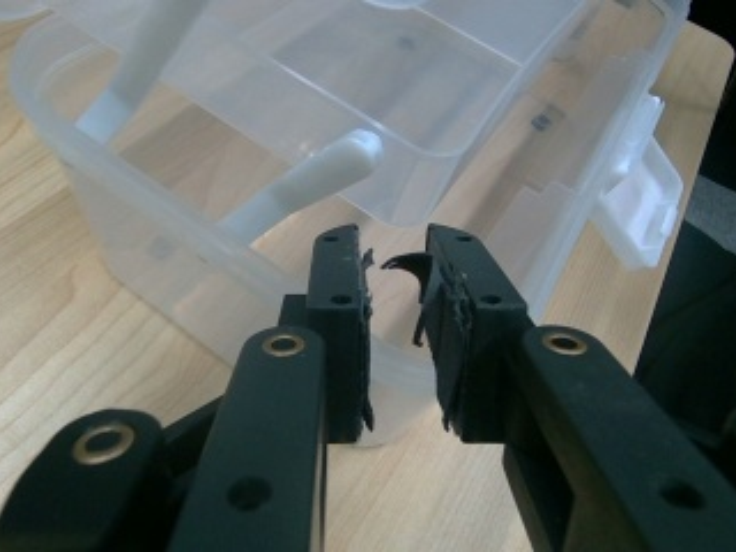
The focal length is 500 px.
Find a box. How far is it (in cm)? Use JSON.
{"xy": [493, 86], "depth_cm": 36.9}
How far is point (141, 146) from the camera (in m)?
0.28
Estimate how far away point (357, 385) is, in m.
0.09
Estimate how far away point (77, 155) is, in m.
0.15
